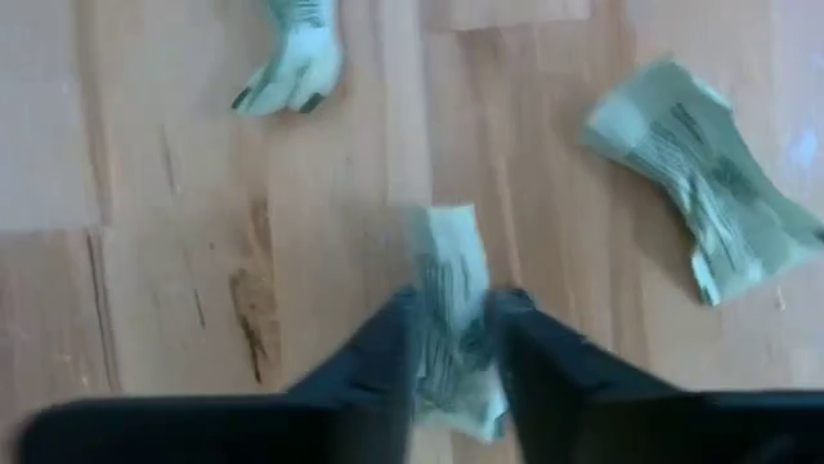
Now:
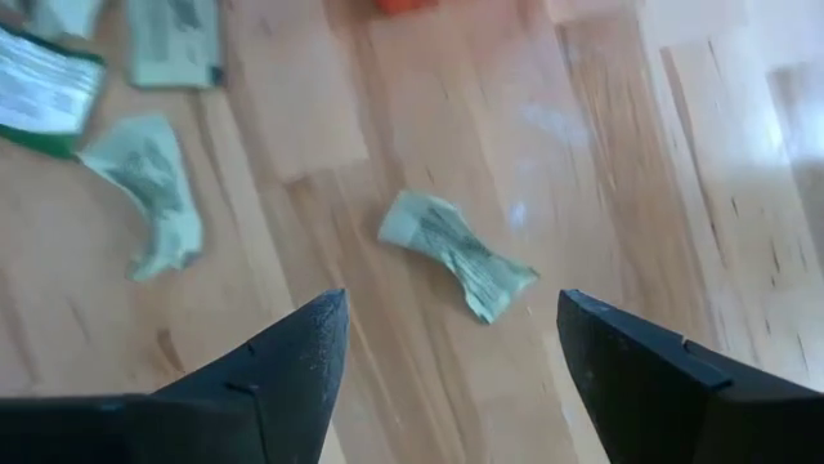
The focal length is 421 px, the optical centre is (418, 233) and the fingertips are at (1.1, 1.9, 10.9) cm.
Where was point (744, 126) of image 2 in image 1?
out of view
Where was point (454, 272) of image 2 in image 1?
[686, 212]
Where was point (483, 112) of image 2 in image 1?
out of view
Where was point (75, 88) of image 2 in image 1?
out of view
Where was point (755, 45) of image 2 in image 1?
out of view
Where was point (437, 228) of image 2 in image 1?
[674, 139]
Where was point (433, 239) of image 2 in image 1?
[668, 151]
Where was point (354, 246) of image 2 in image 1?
[536, 142]
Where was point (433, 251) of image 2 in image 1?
[665, 171]
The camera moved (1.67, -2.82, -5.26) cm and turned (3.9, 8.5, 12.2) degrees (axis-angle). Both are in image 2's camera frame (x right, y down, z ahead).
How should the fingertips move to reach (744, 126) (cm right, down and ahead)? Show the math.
In image 1: out of view, so can't triangulate
Depth by eye: about 18.3 cm
Right of the camera: about 14.4 cm
Down from the camera: about -4.7 cm
Offset = (right, down, depth) - fingertips = (14.4, -4.7, 18.3) - (1.1, 1.9, 10.9) = (13.3, -6.6, 7.4) cm
If I closed now, would that point be between the fingertips? no
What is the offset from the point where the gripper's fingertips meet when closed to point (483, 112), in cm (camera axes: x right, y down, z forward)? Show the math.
In image 1: out of view, so can't triangulate
Depth by eye: about 16.8 cm
Right of the camera = (x - centre x) * depth / focal length = (483 - 418) * 16.8 / 421 = 2.6 cm
Down from the camera = (y - centre y) * depth / focal length = (112 - 233) * 16.8 / 421 = -4.8 cm
Offset = (right, down, depth) - fingertips = (2.6, -4.8, 16.8) - (1.1, 1.9, 10.9) = (1.5, -6.7, 5.9) cm
If I closed now, would that point be between the fingertips? no
